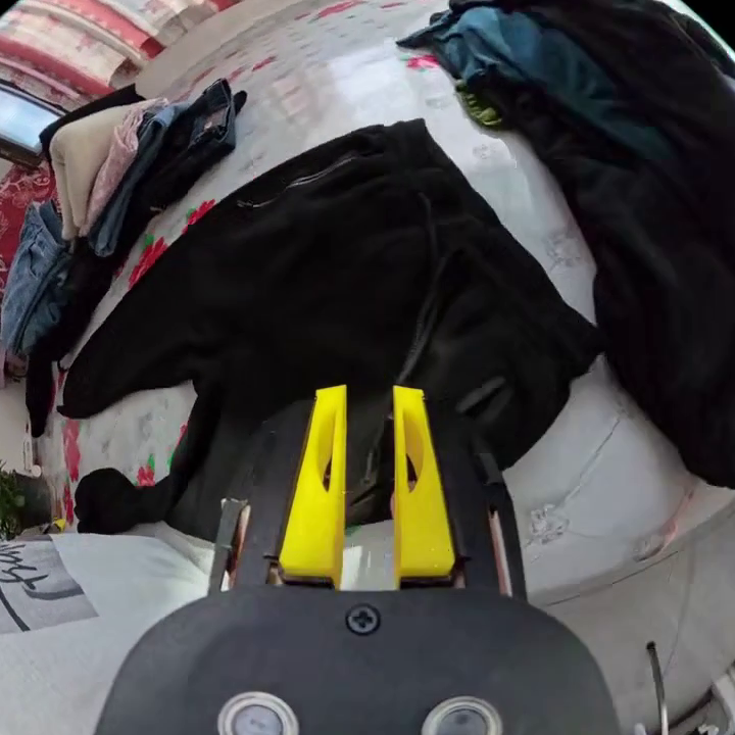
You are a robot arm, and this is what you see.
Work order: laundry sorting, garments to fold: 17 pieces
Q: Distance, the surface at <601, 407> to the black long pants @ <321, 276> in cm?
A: 31.8 centimetres
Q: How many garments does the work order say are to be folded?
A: The work order says 17 pieces are to be folded.
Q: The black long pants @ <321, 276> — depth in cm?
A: 31.2 centimetres
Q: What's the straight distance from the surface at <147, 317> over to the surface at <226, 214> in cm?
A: 26.4 centimetres
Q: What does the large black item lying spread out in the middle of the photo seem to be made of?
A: It seems to be made of soft fabric.
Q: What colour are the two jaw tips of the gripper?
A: The two jaw tips are bright yellow.
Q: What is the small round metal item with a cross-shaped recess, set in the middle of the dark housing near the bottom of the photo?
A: It is a cross-head screw.
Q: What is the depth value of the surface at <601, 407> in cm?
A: 21.3 centimetres
